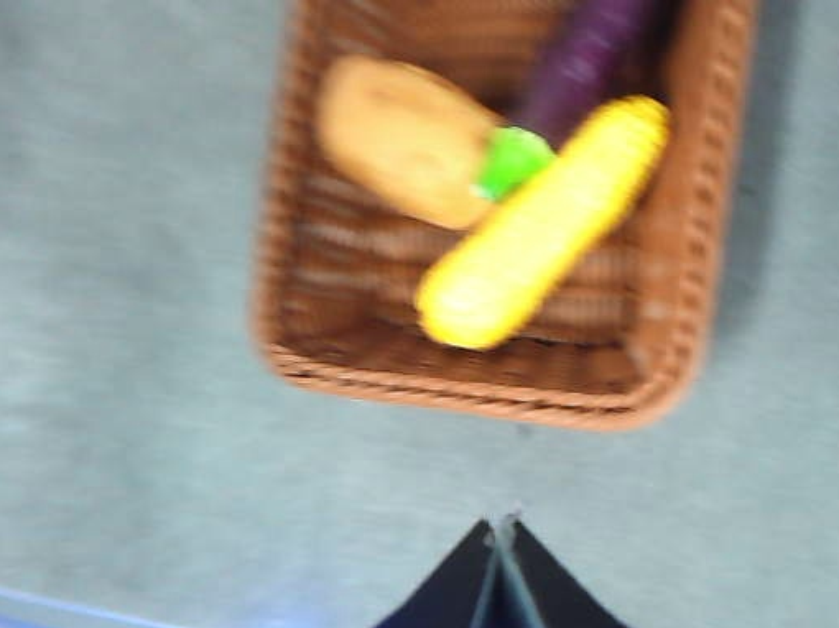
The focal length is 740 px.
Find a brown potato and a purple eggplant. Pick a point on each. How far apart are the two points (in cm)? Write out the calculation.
Brown potato: pixel (400, 138), depth ≈ 29.5 cm
Purple eggplant: pixel (586, 56), depth ≈ 29.0 cm
Gap in the image plane ≈ 7.9 cm
Depth gap = 29.5 − 29.0 = 0.5 cm
Total distance = √(gap in the image plane² + depth gap²) = √(7.9² + 0.5²) = 7.9 cm
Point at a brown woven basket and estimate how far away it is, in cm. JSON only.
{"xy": [693, 230], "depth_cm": 27.3}
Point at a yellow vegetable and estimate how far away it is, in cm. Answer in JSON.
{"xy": [545, 222], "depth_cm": 30.1}
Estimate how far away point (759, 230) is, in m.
0.331
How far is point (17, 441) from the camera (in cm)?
42.3
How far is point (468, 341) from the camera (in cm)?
31.1
